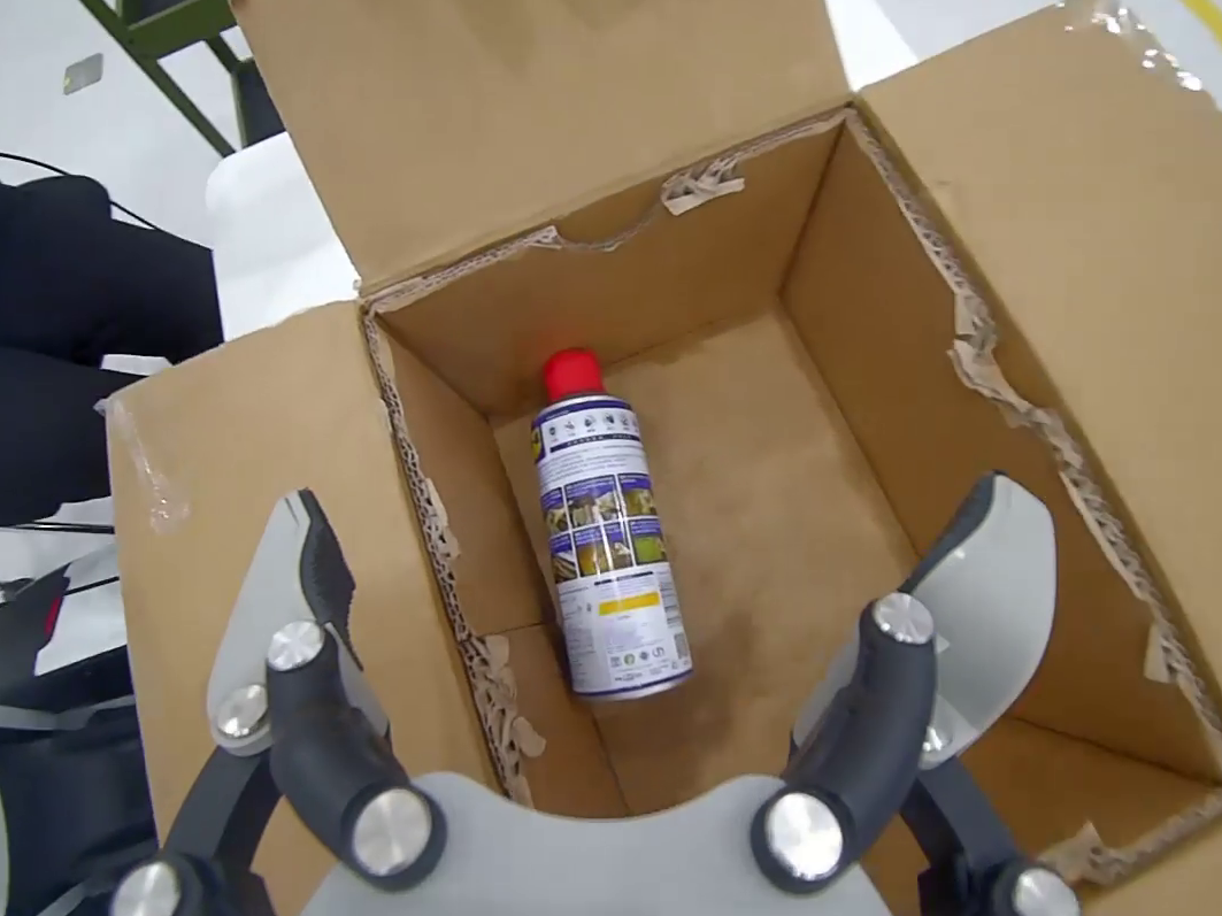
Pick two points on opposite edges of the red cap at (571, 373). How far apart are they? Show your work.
Physical size ≈ 3.4 cm
Opposite edges: (543, 379), (600, 368)
Size in the image = √((600 - 543)² + (379 - 368)²) = 58 px
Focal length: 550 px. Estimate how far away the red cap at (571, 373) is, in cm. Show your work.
Depth = focal length × physical size / size in the image = 550 × 3.4 / 58 = 32.2 cm
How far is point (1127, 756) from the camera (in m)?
0.21
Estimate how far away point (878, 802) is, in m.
0.06
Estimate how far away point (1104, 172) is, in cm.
19.4
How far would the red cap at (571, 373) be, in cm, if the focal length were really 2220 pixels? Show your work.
Depth = focal length × physical size / size in the image = 2220 × 3.4 / 58 = 130.1 cm
